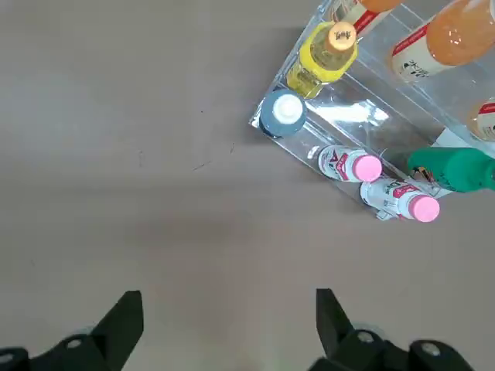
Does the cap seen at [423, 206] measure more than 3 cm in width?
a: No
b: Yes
b
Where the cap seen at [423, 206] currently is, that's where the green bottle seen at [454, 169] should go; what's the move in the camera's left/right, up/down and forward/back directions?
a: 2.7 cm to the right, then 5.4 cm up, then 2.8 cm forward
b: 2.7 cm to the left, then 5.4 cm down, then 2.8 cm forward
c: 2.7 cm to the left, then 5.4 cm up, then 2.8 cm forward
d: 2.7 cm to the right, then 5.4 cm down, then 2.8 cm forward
b
